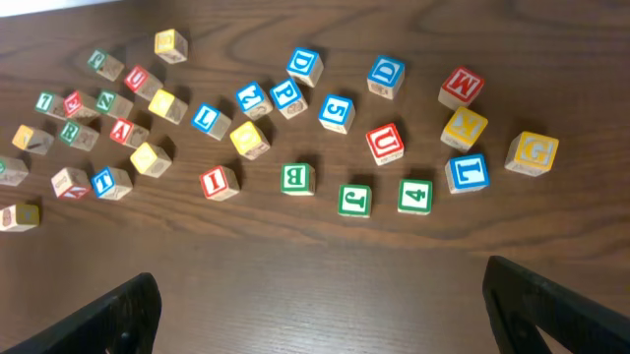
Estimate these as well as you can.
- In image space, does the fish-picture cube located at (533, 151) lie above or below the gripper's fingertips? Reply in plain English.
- In the camera image, the fish-picture cube located at (533, 151) is above the gripper's fingertips.
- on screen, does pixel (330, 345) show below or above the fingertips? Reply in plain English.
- Pixel (330, 345) appears below the fingertips in the image.
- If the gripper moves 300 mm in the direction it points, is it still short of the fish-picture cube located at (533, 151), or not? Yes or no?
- No
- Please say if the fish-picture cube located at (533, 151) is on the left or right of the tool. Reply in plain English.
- Measured against the claw, the fish-picture cube located at (533, 151) lies right.
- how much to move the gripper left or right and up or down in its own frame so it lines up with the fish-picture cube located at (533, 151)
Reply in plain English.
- The alignment correction needed for the fish-picture cube located at (533, 151) in the tool frame is 198 mm to the right and 28 mm down.
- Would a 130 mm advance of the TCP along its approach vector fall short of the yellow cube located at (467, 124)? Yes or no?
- Yes
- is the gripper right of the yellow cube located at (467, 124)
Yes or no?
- No
